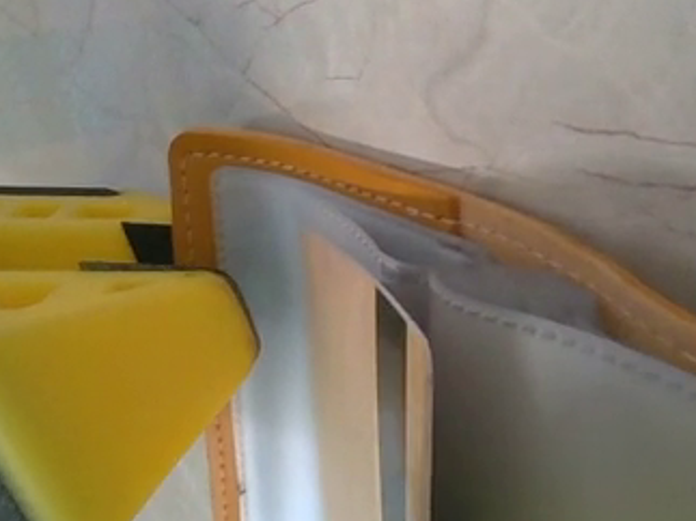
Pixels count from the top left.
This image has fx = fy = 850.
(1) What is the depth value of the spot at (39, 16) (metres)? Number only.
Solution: 0.200
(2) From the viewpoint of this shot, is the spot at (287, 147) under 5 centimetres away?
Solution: No.
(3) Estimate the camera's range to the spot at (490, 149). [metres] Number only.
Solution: 0.093
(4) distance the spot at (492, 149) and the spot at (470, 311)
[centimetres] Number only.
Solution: 2.1
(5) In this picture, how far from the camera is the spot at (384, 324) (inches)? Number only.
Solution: 4.1
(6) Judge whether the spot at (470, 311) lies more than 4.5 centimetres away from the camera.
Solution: Yes.
